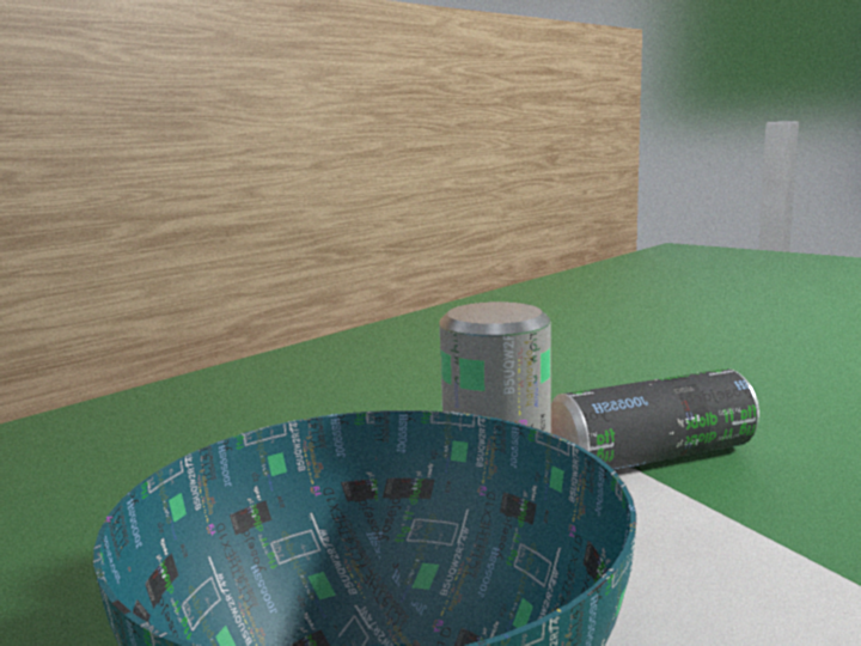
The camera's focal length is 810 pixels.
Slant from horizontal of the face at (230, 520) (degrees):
71
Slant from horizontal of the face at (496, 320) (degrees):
2
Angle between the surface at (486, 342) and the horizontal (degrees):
90
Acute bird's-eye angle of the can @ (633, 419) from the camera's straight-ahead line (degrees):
72
